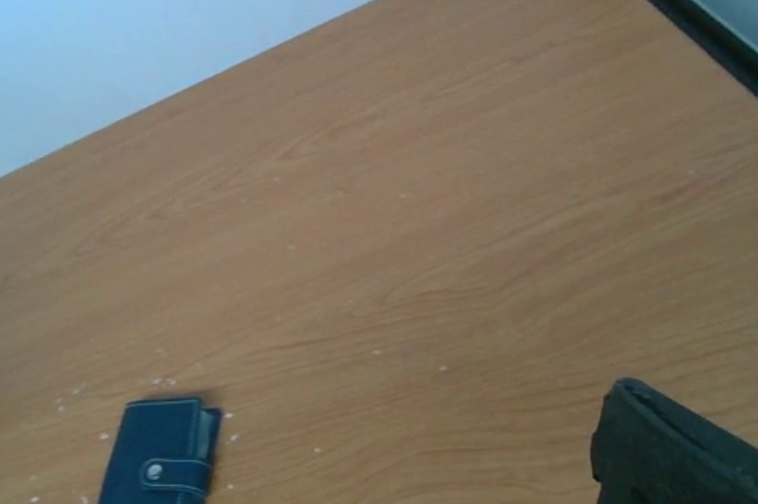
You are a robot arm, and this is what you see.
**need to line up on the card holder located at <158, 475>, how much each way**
8.9 centimetres to the left and 29.6 centimetres down should do it.

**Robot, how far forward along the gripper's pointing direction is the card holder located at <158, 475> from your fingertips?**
21.1 centimetres or so.

